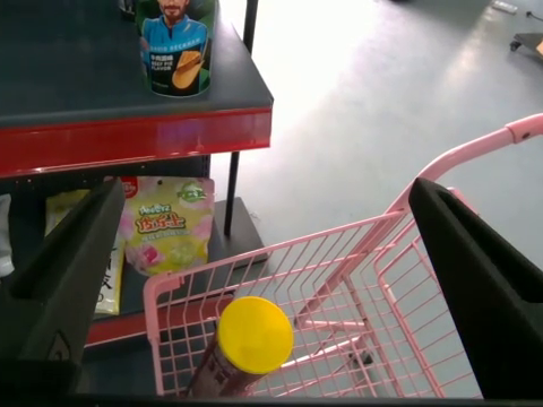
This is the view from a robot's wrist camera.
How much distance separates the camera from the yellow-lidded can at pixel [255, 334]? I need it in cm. ~32.7 cm
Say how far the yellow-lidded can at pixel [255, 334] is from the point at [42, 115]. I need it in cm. ~25.5 cm
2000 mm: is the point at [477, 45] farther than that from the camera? Yes
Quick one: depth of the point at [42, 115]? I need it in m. ~0.285 m
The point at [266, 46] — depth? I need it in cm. ~228.1 cm
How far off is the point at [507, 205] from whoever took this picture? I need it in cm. ~175.5 cm
